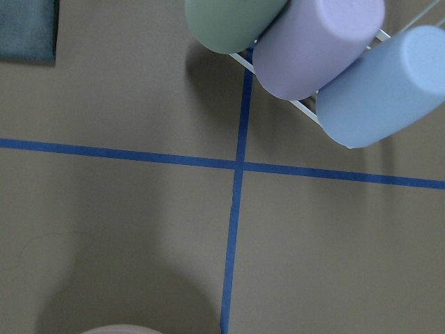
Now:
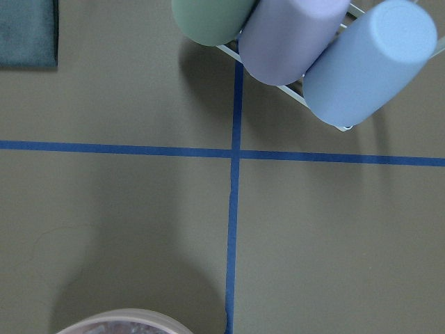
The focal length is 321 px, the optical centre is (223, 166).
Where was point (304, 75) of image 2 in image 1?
[318, 91]
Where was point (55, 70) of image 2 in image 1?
[53, 65]
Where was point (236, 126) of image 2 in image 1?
[241, 137]
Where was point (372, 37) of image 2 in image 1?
[401, 64]
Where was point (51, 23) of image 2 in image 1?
[50, 14]
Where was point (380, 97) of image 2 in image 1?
[400, 124]
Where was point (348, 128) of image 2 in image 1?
[357, 147]
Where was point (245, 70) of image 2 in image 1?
[253, 79]
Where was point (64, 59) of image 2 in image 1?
[62, 54]
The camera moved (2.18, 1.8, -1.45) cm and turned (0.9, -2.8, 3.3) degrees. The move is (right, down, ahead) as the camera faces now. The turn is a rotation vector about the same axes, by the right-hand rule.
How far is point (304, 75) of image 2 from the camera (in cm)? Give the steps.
In image 1: (318, 91)
Lens distortion: small
Corrected for the turn = (318, 91) rotated by (-0.9, 2.8, -3.3) degrees = (331, 89)
Parallax in x = 331 − 304 = 27 px
Pixels from centre = 331 − 223 = 108 px
Depth = (focal length × move right − pixels from centre × move ahead) / parallax = (321 × 2.18 − 108 × (-1.45)) / 27 = (699.78 − (-156.6)) / 27 = 856.38 / 27 = 31.7 cm
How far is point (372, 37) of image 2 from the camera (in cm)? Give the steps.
In image 1: (401, 64)
Lens distortion: small
Corrected for the turn = (401, 64) rotated by (-0.9, 2.8, -3.3) degrees = (415, 56)
Parallax in x = 415 − 372 = 43 px
Pixels from centre = 415 − 223 = 192 px
Depth = (focal length × move right − pixels from centre × move ahead) / parallax = (321 × 2.18 − 192 × (-1.45)) / 43 = (699.78 − (-278.4)) / 43 = 978.18 / 43 = 22.7 cm
